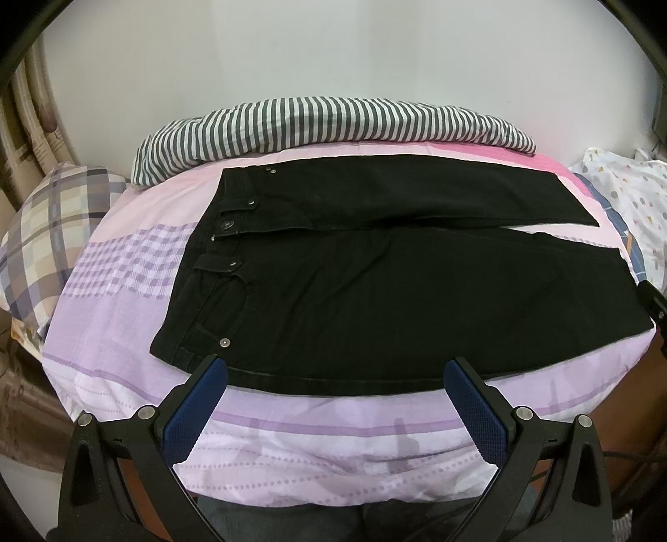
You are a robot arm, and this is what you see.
line length the grey-and-white striped cloth near (334, 125) to the black denim pants near (375, 292)	36.2 cm
line length the surface at (477, 280) to the surface at (288, 350)	20.8 cm
line length the surface at (180, 319) to the surface at (358, 186)	29.1 cm
